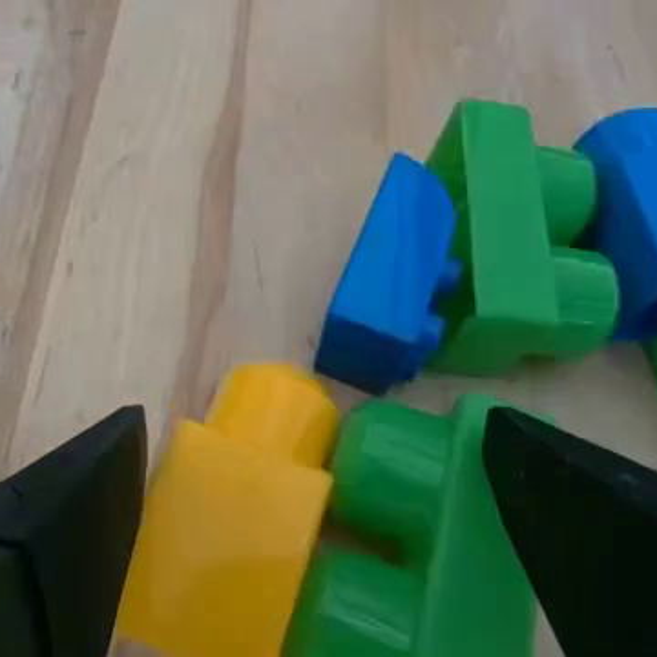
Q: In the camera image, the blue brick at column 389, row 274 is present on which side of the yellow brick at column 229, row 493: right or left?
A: right
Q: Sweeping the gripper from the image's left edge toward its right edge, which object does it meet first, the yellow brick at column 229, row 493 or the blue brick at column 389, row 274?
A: the yellow brick
